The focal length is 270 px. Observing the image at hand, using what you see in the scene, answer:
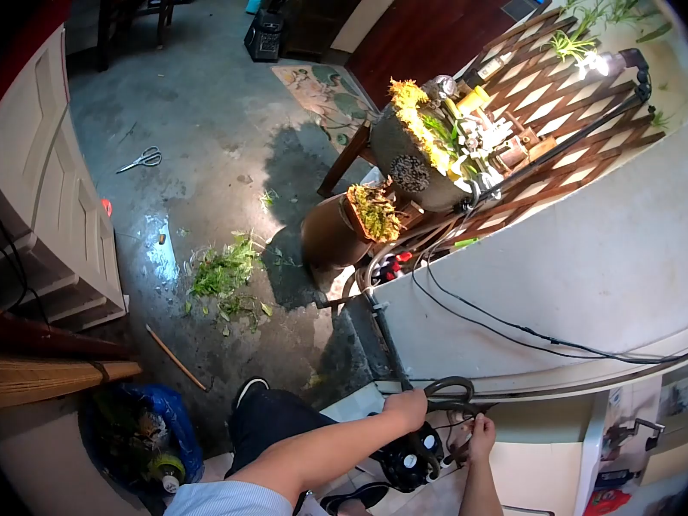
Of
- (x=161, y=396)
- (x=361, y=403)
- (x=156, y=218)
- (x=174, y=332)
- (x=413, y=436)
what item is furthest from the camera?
(x=361, y=403)

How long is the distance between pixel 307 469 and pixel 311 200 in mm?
890

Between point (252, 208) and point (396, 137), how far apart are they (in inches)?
20.81

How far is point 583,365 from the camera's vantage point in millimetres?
303

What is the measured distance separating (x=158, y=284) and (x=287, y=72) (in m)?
1.290

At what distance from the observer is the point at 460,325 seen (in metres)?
0.521

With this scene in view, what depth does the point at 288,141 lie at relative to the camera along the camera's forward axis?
1.026 meters

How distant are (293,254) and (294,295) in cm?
13.3

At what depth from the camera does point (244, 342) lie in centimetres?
70.1

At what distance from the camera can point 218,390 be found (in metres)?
0.621

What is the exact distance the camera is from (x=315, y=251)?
0.763 m

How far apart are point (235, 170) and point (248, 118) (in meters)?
0.303

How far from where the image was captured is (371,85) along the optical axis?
1.478 m

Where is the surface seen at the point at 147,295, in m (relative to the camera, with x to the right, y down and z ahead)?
(-0.569, 0.105, 0.606)

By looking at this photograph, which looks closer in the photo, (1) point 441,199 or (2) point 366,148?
(1) point 441,199

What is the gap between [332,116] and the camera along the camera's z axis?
1230mm

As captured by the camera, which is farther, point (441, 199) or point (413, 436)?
point (441, 199)

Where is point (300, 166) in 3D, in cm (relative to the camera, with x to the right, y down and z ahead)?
(-17.7, -37.0, 102.1)

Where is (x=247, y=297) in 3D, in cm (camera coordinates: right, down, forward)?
(-28.7, 11.7, 74.3)

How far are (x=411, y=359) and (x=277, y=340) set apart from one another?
39.1 cm

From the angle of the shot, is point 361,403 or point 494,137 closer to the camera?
point 494,137

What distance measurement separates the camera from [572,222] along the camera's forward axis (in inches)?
11.74

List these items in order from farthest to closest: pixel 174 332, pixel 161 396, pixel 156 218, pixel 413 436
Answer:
pixel 156 218
pixel 174 332
pixel 413 436
pixel 161 396
